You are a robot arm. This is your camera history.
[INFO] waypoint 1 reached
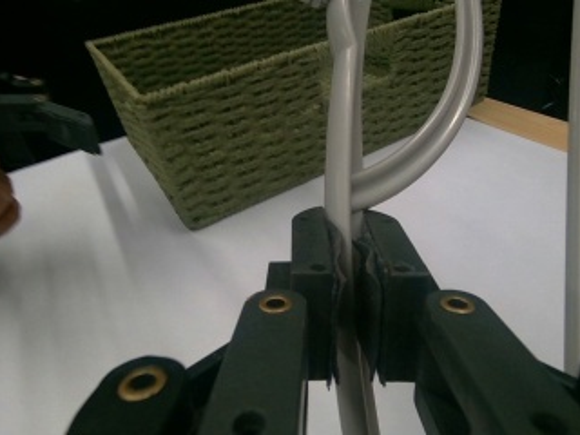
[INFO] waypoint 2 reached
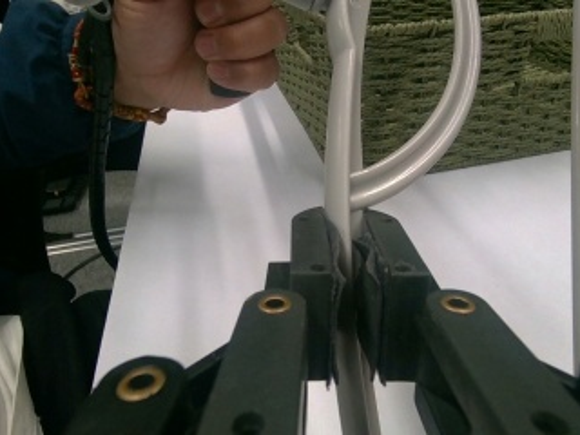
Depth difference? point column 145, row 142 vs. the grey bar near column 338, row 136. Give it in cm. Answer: 32.1
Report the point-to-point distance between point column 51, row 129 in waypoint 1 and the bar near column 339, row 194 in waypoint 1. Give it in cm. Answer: 23.2
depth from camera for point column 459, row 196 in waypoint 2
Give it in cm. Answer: 30.5
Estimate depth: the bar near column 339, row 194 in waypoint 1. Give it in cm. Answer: 8.8
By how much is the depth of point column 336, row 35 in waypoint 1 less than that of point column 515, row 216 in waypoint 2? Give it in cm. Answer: 19.3
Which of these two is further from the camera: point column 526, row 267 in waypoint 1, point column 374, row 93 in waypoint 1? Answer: point column 374, row 93 in waypoint 1
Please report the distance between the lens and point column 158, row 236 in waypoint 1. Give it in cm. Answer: 35.2
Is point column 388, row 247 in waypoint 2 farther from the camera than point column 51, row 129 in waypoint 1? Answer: nope
